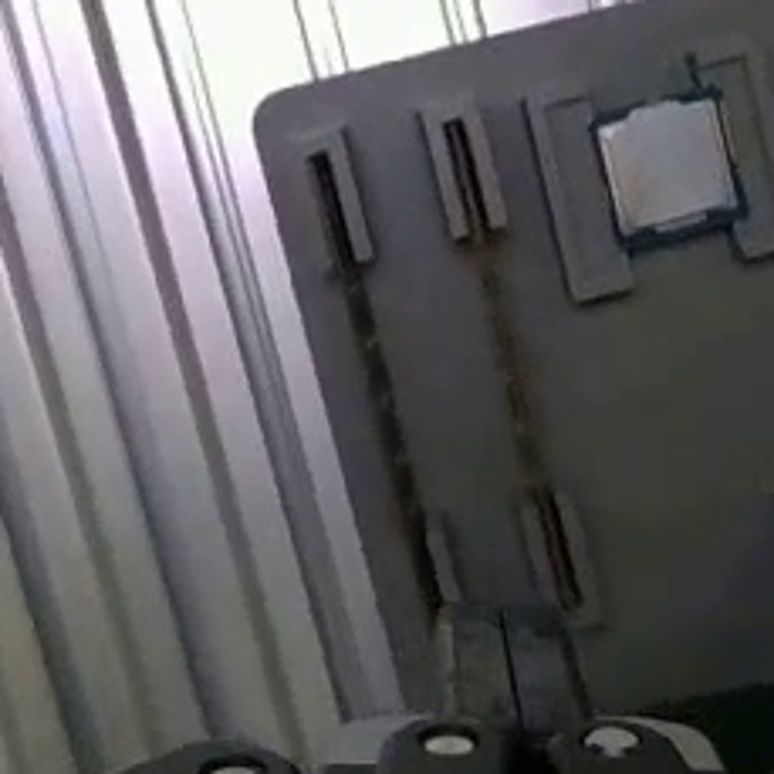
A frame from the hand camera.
gripper aperture needed for the square silver chip at column 664, row 150? Use a full sentence.

To fit around the square silver chip at column 664, row 150, the fingers should spread 1.3 in.

What is the distance between the square silver chip at column 664, row 150 and the grey parts holder at column 606, row 261, measured point to point? Use a full sentence.

The distance of the square silver chip at column 664, row 150 from the grey parts holder at column 606, row 261 is about 1.3 in.

